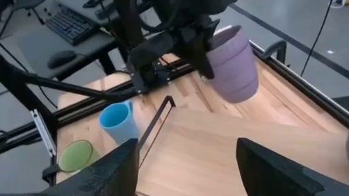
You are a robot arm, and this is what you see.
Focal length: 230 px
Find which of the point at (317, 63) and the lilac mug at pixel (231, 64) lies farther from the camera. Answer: the point at (317, 63)
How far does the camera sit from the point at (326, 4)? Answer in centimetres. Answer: 251.2 centimetres
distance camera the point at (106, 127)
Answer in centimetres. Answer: 56.9 centimetres
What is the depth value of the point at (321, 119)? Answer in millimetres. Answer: 563 millimetres
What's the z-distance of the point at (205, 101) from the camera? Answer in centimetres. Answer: 69.1 centimetres
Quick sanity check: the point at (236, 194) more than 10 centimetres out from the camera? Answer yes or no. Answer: yes
